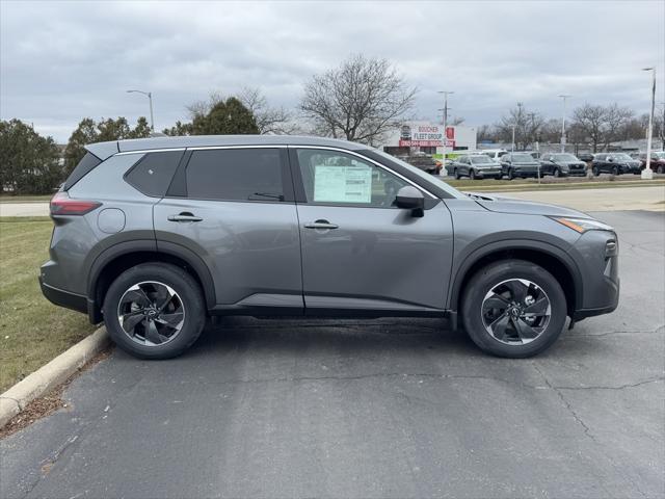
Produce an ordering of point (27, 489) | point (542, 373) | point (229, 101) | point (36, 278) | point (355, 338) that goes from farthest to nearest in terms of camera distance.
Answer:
point (229, 101) → point (36, 278) → point (355, 338) → point (542, 373) → point (27, 489)

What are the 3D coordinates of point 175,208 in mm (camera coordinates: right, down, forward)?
(-1244, -324, 4539)

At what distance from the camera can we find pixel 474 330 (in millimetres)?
4602

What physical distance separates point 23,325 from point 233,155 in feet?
8.75

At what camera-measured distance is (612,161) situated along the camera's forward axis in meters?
41.5

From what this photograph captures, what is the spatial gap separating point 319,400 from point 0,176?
1450 inches

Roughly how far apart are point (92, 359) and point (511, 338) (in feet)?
11.3

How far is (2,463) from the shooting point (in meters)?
3.20

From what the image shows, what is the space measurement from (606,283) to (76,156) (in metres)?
33.8

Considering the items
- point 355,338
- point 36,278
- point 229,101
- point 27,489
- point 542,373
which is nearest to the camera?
point 27,489

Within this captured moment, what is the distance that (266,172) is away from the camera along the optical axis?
4.63 meters

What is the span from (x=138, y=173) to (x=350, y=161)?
1726mm

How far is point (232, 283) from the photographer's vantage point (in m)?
4.54

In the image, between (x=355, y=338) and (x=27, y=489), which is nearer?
(x=27, y=489)

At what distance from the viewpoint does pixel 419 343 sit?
5.10 meters

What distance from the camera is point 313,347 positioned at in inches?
197

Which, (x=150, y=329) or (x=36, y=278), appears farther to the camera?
(x=36, y=278)

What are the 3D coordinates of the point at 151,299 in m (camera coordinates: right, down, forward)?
(-1.47, 0.41, 4.64)

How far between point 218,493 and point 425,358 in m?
2.30

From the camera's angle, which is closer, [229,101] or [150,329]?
[150,329]

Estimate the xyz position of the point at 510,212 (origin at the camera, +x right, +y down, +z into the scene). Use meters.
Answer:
(1.41, -0.29, 4.54)

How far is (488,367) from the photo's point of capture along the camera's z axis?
4.52m

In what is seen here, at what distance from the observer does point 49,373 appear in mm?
4176
